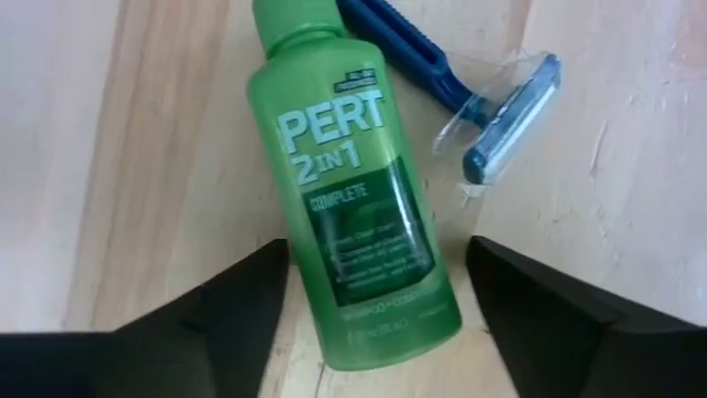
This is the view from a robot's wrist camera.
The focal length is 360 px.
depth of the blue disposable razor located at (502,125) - 3 inches
